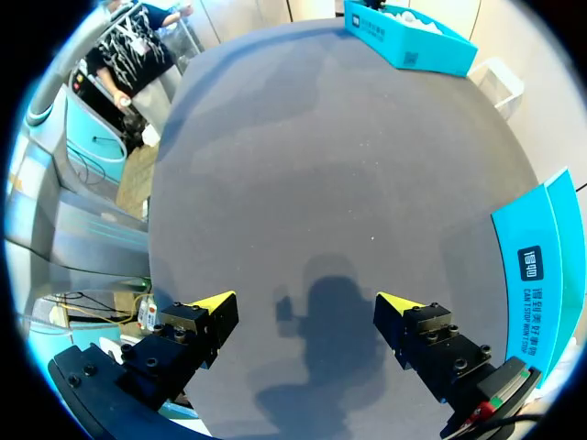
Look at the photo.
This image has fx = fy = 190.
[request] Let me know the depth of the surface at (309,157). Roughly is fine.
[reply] Roughly 0.29 metres.
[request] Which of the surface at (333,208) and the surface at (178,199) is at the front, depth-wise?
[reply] The surface at (333,208).
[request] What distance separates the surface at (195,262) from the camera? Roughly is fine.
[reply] Roughly 0.27 metres.
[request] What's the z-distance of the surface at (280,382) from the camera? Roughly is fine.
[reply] Roughly 0.21 metres.
